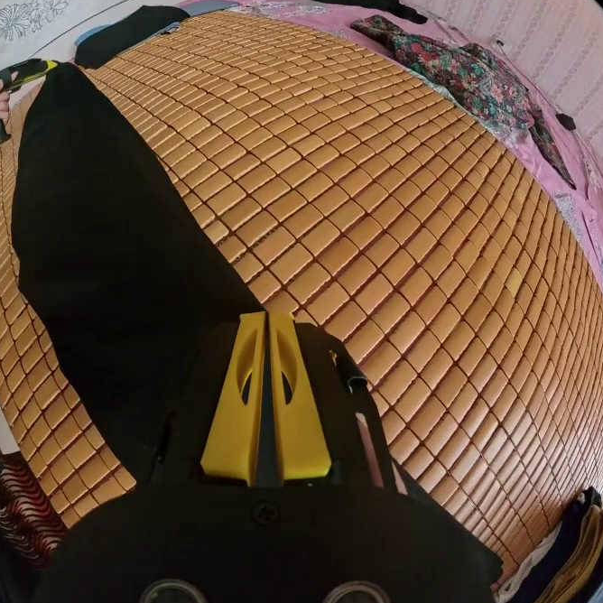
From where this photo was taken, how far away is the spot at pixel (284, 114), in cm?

~27.2 cm

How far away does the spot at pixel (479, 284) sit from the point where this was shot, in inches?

~9.5 in

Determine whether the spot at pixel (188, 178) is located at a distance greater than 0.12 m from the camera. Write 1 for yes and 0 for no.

1

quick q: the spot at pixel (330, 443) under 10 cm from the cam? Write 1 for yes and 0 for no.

1

